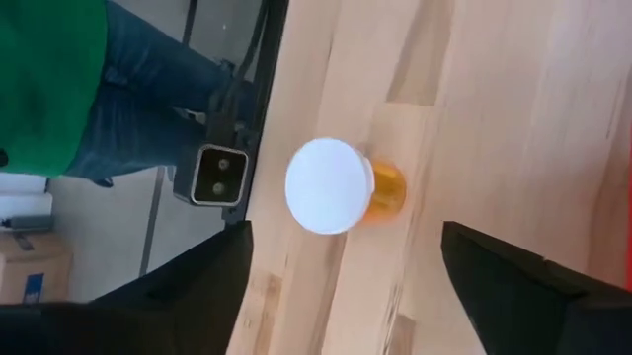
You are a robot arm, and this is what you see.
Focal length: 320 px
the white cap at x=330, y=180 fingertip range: 4 cm
